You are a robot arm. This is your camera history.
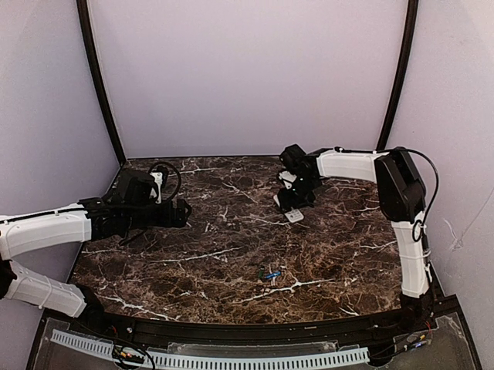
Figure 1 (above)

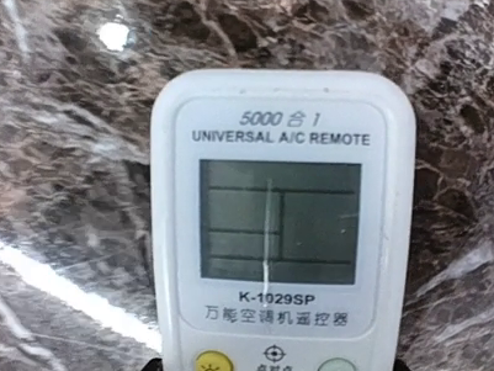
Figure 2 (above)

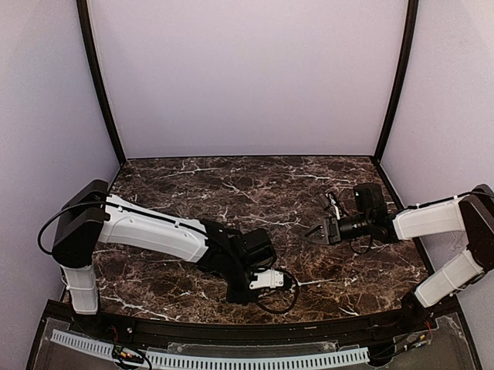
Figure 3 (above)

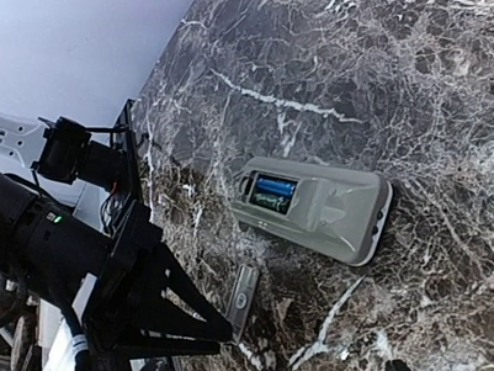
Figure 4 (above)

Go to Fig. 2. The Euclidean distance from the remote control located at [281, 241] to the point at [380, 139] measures 25 millimeters.
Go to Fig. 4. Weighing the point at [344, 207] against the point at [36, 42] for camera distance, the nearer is the point at [344, 207].
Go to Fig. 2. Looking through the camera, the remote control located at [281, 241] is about 75 millimeters away.
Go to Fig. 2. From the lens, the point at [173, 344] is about 82 millimeters away.
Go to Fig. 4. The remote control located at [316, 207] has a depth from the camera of 228 millimeters.
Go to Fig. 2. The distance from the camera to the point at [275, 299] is 77 millimeters.
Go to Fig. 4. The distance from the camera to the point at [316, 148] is 282 millimeters.
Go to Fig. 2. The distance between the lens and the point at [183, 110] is 76 millimeters.
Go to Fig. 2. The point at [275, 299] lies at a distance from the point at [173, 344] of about 24 millimeters.
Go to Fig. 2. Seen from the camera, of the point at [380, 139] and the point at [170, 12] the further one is the point at [170, 12].
